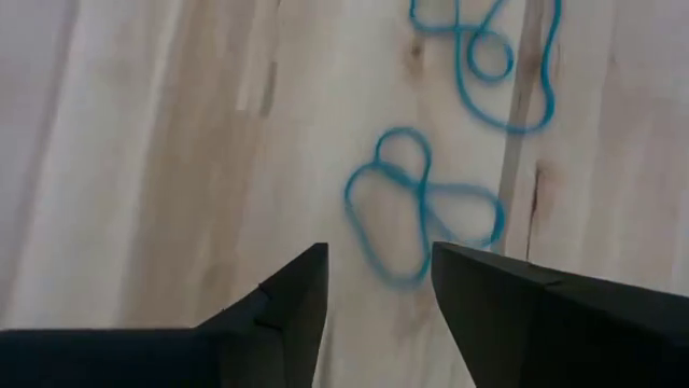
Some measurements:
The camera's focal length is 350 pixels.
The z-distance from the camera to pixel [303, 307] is 6.7 cm.
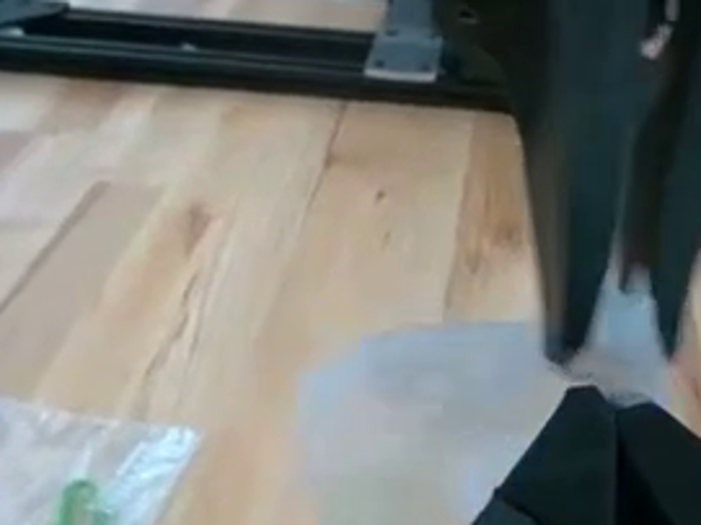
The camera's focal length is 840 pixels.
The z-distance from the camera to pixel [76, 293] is 46.6 cm.
